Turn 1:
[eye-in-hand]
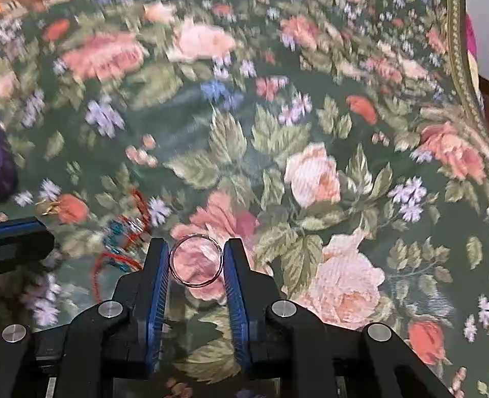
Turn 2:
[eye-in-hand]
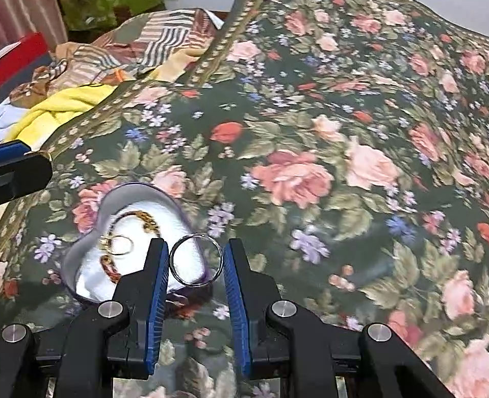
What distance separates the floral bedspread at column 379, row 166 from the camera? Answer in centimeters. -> about 25.2 cm
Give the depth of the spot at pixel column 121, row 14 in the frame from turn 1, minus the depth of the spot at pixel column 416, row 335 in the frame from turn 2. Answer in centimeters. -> 3.1 cm
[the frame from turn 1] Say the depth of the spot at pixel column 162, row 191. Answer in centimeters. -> about 16.6 cm
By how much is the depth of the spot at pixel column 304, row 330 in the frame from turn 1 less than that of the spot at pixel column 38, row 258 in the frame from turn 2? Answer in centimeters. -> 13.5 cm
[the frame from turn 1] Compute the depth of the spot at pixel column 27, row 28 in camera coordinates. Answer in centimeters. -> about 22.3 cm
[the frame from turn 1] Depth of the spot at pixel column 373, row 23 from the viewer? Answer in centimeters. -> about 43.0 cm
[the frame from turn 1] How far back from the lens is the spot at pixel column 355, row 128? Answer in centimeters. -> about 17.9 cm
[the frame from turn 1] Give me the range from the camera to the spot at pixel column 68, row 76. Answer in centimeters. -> about 17.7 cm
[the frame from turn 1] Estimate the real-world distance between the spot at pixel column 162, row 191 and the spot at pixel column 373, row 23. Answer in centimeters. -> about 46.3 cm
